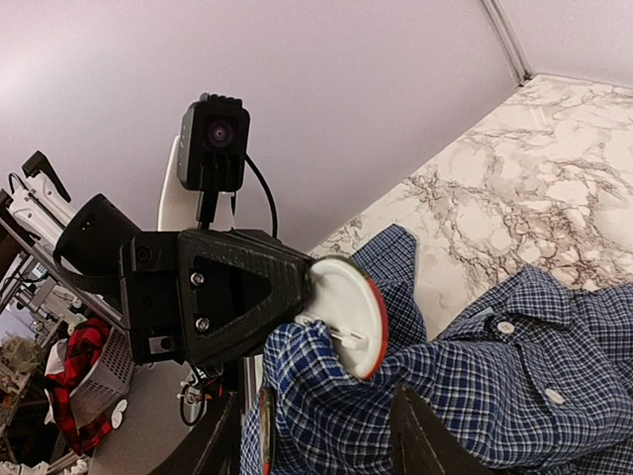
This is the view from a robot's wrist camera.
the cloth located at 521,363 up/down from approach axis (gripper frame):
7.7 centimeters down.
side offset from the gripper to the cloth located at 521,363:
14.7 centimeters to the right.
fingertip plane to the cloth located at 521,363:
7.3 centimeters.
